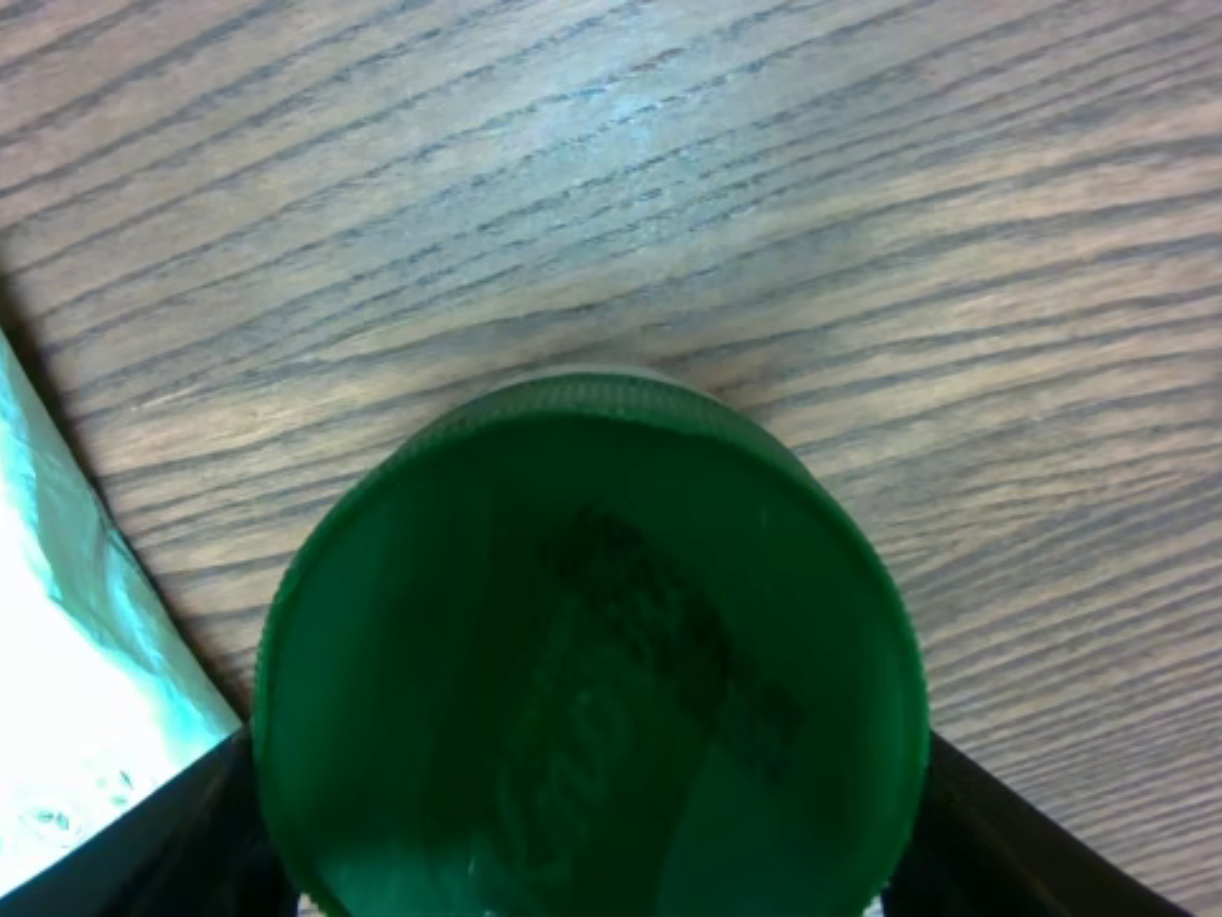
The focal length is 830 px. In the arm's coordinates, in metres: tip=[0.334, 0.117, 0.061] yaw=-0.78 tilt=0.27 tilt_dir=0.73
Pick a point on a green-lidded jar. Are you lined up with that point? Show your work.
Green-lidded jar: at (589, 709)
Going straight down, the gripper lands at: (599, 758)
Error right in the picture ≈ -0.001 m
Error up in the picture ≈ 0.015 m
Picture right, in the arm's axes = (cos(yaw), sin(yaw)) = (cos(-0.78), sin(-0.78)) = (0.711, -0.703)
Picture up, in the arm's axes = (-sin(yaw), cos(yaw)) = (0.703, 0.711)
Move = error right · picture right + error up · picture up = -0.001 · (0.711, -0.703) + 0.015 · (0.703, 0.711) = (0.010, 0.011) m
New position = tip + move = (0.334, 0.117) + (0.010, 0.011) = (0.344, 0.128) m
Distance to move = √(0.010² + 0.011²) = 0.015 m
Lined up (within 0.02 m)? 0.015 < 0.02, so yes
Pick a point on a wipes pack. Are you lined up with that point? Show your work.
Wipes pack: at (6, 699)
Going straight down, the gripper lands at: (599, 758)
Error right in the picture ≈ -0.104 m
Error up in the picture ≈ -0.017 m (as if seen from straight overhead; perspective puts the point's pixel above the landing spot)
Picture right, in the arm's axes = (cos(yaw), sin(yaw)) = (cos(-0.78), sin(-0.78)) = (0.711, -0.703)
Picture up, in the arm's axes = (-sin(yaw), cos(yaw)) = (0.703, 0.711)
Move = error right · picture right + error up · picture up = -0.104 · (0.711, -0.703) + (-0.017) · (0.703, 0.711) = (-0.086, 0.061) m
New position = tip + move = (0.334, 0.117) + (-0.086, 0.061) = (0.248, 0.178) m
Distance to move = √((-0.086)² + 0.061²) = 0.105 m
Lined up (within 0.02 m)? 0.105 ≥ 0.02, so no
